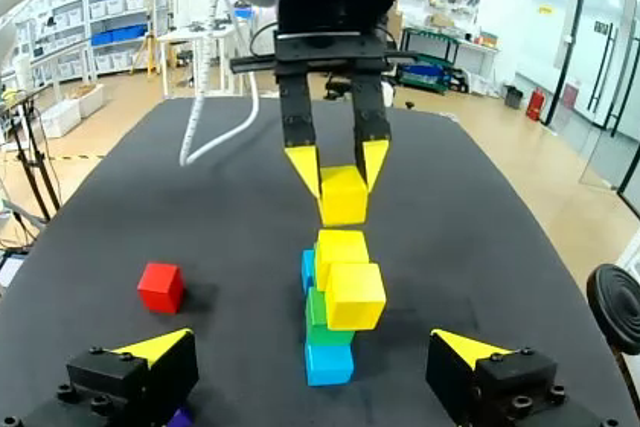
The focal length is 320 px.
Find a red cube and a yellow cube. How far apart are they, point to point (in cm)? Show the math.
Red cube: pixel (159, 287), depth ≈ 23.3 cm
Yellow cube: pixel (355, 287), depth ≈ 18.1 cm
Gap across the image ≈ 15.2 cm
Depth gap = 23.3 - 18.1 = 5.2 cm
Total distance = √(gap across the image² + depth gap²) = √(15.2² + 5.2²) = 16.1 cm
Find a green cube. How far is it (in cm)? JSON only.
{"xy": [319, 336], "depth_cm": 20.4}
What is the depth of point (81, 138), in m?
2.09
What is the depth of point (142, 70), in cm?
363.1
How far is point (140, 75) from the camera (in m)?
3.45
